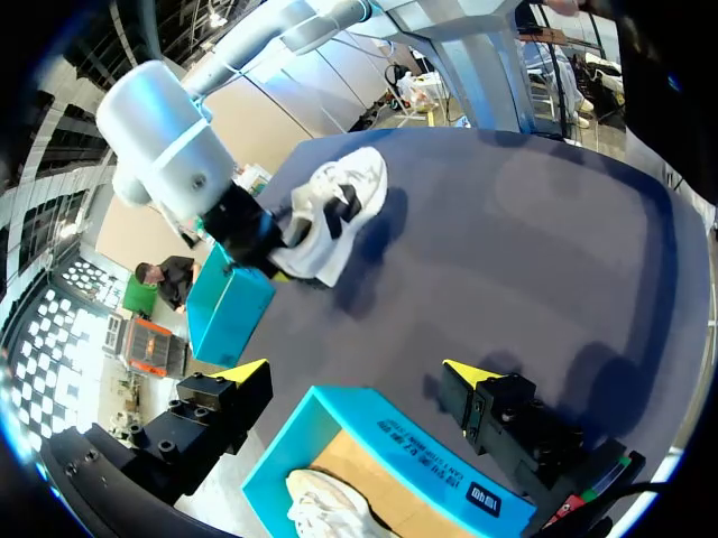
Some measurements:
Ranked by vertical place in the image, with rank 1 nearest the top edge, which of the shoebox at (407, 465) or the shoe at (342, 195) has the lower-numbered rank?
a) the shoe b) the shoebox
=> a)
Suppose a fan blew on the box at (228, 303) from the side that faces away from the centre of the picture. Which way would it get pushed, right or left?
a) right b) left
=> a)
Pulling the box at (228, 303) toward the side edge of the photo it's farthest from: left or right?
a) right b) left
=> a)
Under the rule 'ignore the shoe unless it is the farther of it and the shoebox from the lens', is the shoe ignored?
a) yes b) no
=> b)
